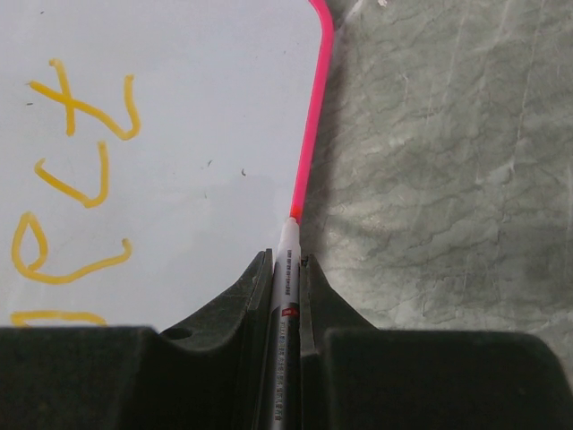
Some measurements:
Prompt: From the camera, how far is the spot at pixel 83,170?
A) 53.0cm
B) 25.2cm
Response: B)

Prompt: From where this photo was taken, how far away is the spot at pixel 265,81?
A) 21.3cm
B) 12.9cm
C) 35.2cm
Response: A)

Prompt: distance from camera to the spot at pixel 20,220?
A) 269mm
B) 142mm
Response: A)

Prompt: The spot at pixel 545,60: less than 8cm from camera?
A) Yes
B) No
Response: B)

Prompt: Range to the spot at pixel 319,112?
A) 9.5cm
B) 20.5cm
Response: B)

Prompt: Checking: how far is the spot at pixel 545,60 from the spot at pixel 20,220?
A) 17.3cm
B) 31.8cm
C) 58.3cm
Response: B)

